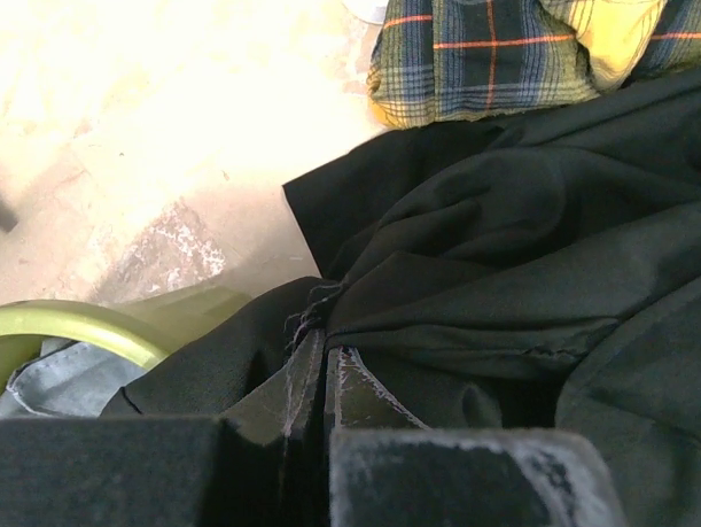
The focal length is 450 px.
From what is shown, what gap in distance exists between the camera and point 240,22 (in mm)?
288

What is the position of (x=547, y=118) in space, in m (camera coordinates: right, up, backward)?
(0.105, 0.077, -0.235)

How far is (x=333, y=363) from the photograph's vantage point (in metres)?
0.11

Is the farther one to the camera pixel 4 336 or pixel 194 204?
pixel 194 204

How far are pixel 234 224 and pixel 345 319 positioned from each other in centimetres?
18.7

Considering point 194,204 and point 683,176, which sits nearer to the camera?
point 683,176

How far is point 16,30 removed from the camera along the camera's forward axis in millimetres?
297

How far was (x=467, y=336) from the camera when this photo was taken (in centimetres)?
14.6

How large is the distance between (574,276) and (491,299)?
3.1cm

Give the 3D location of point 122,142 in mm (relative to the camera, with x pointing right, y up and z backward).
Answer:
(-155, 82, -302)

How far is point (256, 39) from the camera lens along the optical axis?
28.9cm

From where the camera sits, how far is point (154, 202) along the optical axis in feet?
1.00

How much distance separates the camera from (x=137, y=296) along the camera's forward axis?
315mm

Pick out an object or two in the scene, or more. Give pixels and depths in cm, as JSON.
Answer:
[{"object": "black fabric", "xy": [360, 285], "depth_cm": 15.6}]

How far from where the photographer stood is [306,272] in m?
0.30

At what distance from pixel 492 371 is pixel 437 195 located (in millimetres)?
100

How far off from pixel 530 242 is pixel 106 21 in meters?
0.30

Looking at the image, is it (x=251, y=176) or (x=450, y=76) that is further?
(x=251, y=176)
